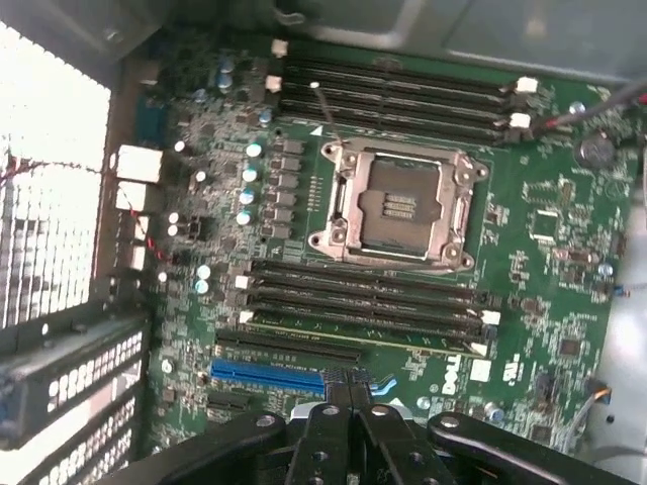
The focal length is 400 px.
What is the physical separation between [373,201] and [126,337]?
16.1 centimetres

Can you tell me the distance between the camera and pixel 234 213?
24.6 cm

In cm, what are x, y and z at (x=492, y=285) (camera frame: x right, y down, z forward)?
(10.7, 2.4, 24.8)

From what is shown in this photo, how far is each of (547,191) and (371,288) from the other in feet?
0.41

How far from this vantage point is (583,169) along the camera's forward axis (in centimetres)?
24.4

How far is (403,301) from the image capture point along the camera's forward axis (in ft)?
0.80

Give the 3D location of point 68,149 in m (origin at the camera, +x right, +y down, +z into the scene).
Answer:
(-0.115, -0.045, 0.179)

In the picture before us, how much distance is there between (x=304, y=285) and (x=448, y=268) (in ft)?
0.29

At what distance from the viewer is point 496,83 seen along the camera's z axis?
23.7cm

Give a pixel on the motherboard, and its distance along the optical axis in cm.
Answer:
(536,254), 24.7 cm

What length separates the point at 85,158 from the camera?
192 millimetres

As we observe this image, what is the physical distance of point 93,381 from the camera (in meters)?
0.19

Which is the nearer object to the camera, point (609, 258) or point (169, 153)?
point (169, 153)

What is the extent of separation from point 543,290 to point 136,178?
0.25 meters

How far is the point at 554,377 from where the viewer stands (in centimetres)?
25.2

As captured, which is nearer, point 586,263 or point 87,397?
point 87,397

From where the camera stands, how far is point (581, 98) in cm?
24.2

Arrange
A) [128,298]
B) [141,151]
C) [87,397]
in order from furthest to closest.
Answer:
[128,298] → [141,151] → [87,397]

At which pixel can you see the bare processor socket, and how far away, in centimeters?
(396, 207), 24.4 centimeters
